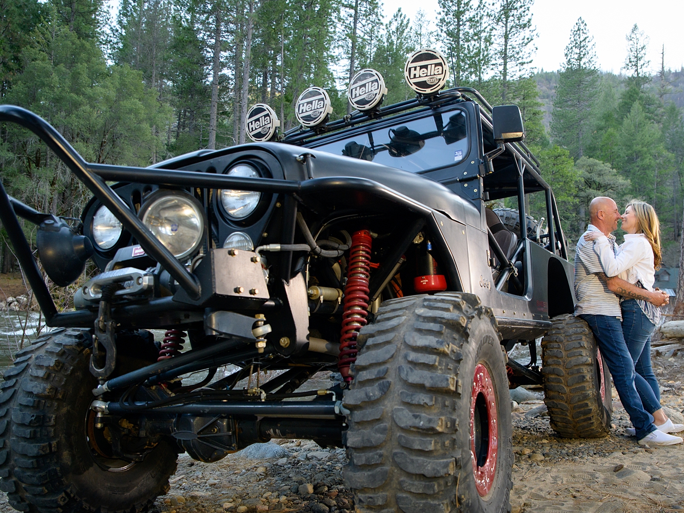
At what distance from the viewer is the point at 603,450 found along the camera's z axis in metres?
4.43

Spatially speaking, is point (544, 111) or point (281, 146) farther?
point (544, 111)

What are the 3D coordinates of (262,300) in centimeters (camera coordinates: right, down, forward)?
(-30, 17, 232)

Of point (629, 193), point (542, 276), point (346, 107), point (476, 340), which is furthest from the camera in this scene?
point (629, 193)

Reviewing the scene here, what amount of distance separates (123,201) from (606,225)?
408 centimetres

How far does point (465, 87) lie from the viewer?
4.19 meters

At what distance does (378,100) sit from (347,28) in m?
17.8

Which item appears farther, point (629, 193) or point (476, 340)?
point (629, 193)

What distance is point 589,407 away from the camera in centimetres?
457

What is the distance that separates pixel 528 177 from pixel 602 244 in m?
0.93

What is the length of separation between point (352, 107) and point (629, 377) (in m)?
3.03

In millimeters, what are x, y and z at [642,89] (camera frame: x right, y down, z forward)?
(29168, -16205, 56795)

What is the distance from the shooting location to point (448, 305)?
2.39 m

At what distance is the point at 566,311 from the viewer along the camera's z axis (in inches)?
219

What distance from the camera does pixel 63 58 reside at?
1736 centimetres

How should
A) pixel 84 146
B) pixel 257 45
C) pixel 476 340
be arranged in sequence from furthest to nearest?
1. pixel 257 45
2. pixel 84 146
3. pixel 476 340

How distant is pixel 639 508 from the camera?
3.03 metres

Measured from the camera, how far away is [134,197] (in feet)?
8.49

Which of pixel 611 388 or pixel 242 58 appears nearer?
pixel 611 388

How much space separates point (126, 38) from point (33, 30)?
18.1 metres

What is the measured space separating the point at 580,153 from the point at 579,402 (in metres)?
49.2

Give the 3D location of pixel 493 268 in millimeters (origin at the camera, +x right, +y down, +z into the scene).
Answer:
(1047, 80, 4074)

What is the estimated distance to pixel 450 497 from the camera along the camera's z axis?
205 cm
